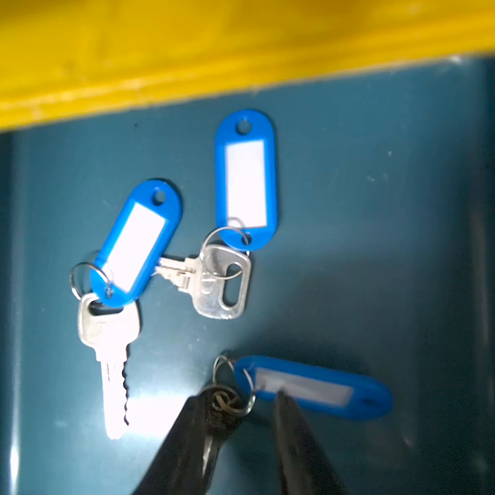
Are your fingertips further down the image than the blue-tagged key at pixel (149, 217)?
yes
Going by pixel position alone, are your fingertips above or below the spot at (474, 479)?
above
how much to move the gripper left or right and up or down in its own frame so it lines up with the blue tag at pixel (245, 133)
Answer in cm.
right 0.2, up 7.7
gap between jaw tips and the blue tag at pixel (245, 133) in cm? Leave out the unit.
9.5
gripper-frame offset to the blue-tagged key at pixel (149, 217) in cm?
left 3.6, up 4.9, forward 4.2
